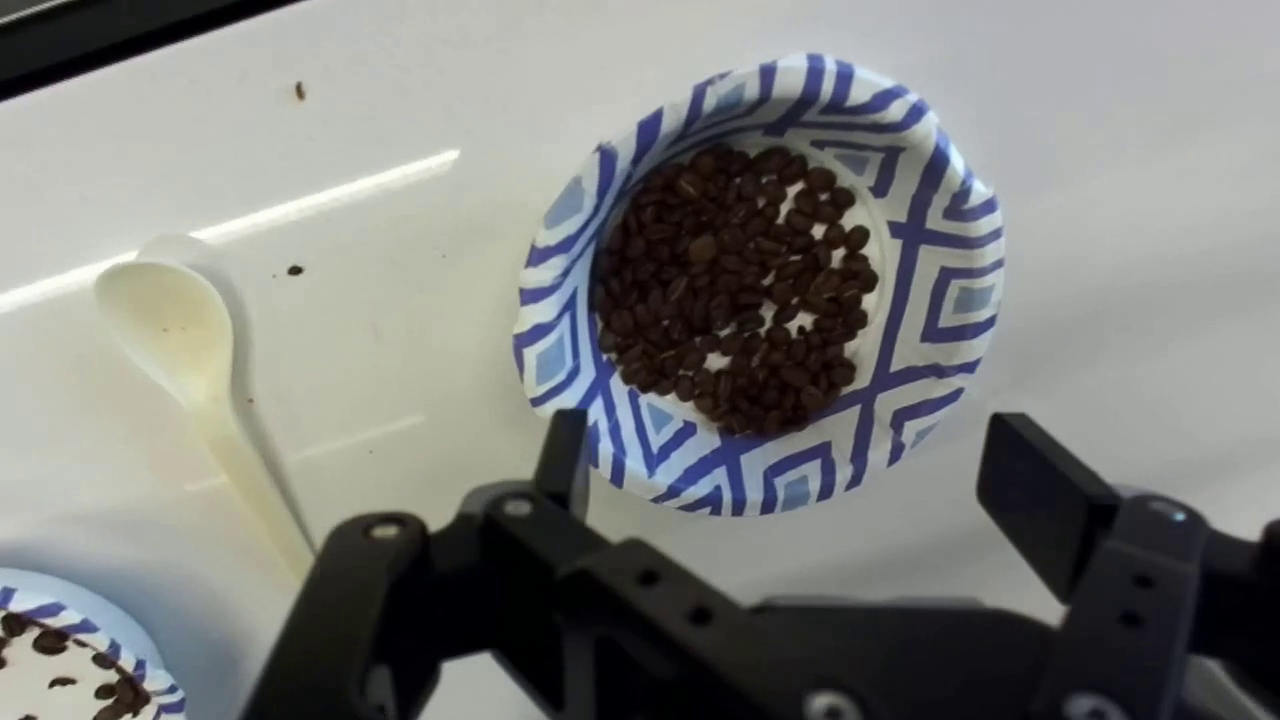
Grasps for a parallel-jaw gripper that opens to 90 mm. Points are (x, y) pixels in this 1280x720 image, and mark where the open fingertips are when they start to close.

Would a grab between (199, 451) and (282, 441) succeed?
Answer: Yes

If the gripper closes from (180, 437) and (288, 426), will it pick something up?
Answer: Yes

